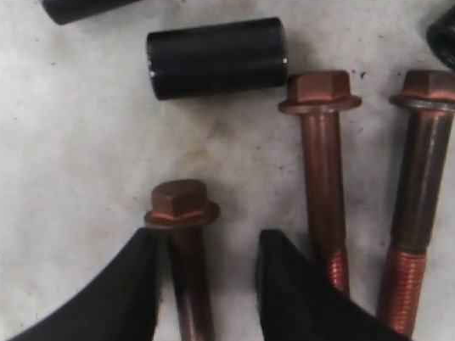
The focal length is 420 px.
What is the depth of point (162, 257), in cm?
12.2
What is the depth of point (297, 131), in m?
0.118
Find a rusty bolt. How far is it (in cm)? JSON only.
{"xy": [435, 95], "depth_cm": 10.0}
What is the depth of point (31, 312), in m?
0.126
